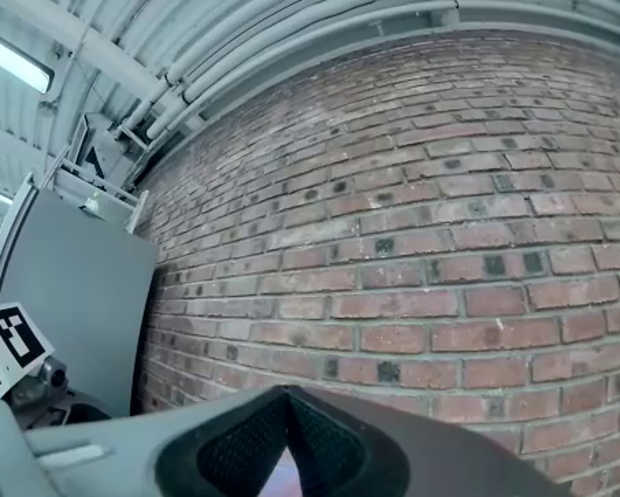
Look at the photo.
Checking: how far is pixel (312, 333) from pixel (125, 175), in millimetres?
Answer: I get 2375 mm.
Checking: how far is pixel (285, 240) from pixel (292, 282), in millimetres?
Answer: I get 119 mm.
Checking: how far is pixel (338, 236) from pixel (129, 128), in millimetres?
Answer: I get 1872 mm.
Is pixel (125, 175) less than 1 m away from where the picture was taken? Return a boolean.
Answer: False
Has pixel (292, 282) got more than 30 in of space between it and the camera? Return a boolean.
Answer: False
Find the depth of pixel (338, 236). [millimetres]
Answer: About 463 mm from the camera.
